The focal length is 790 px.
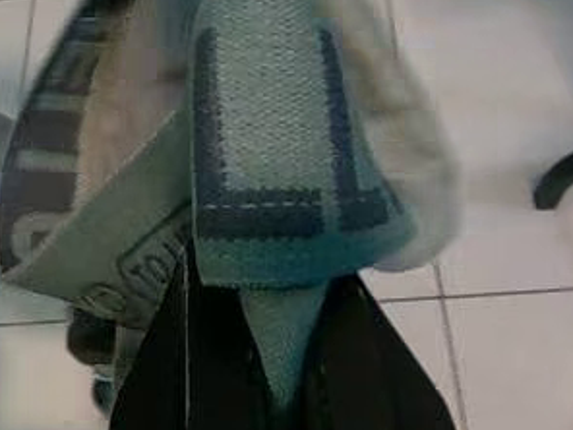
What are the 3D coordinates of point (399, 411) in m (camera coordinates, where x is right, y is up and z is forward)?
(0.010, -0.018, 0.076)

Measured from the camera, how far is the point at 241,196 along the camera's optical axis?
73 mm

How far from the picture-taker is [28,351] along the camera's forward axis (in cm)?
89.9

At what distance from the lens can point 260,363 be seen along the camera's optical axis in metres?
0.08

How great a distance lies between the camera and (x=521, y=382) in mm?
845

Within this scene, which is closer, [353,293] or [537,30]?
[353,293]

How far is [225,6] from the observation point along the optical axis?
0.08 metres

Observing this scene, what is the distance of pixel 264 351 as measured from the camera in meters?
0.08

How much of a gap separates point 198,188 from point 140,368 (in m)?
0.02

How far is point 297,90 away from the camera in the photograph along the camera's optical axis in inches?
3.09

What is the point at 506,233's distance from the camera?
898 millimetres

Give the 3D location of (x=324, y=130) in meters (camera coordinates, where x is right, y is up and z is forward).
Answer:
(0.004, 0.008, 0.077)

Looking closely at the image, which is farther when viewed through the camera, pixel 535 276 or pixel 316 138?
pixel 535 276

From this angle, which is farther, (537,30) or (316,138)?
(537,30)

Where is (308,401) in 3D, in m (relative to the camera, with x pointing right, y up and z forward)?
(0.002, -0.017, 0.076)

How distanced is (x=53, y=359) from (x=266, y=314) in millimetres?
870

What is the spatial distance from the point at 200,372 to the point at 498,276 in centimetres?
84.0

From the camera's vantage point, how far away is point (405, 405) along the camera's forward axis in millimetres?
77

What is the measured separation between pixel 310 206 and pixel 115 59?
91 millimetres
